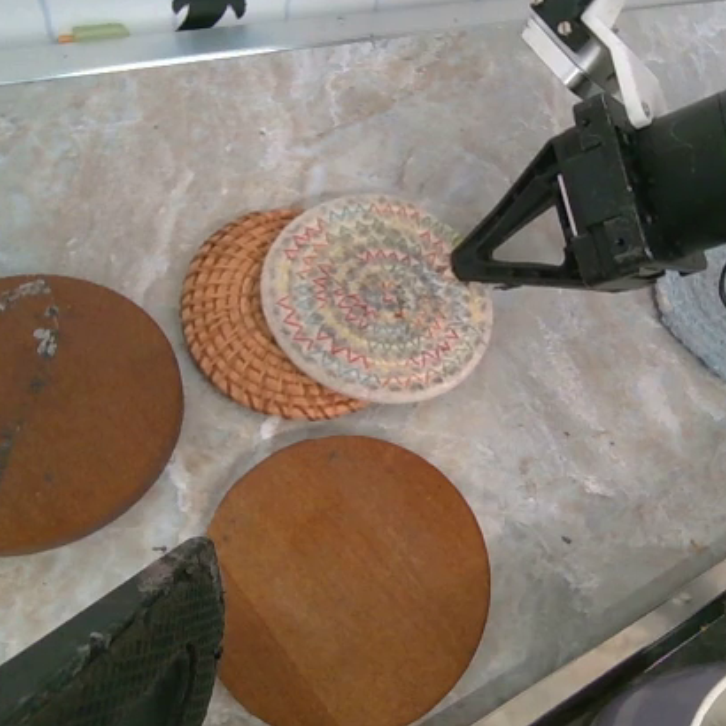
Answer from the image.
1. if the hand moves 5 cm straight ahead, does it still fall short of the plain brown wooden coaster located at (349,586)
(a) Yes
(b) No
a
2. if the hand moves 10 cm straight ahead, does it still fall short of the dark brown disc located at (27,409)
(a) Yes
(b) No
a
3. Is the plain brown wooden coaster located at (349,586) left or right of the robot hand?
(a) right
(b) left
b
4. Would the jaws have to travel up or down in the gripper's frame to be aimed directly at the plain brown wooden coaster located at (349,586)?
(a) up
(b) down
b
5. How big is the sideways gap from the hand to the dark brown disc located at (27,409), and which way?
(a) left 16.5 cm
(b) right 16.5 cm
a
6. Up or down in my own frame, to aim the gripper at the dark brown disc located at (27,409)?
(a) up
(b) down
b
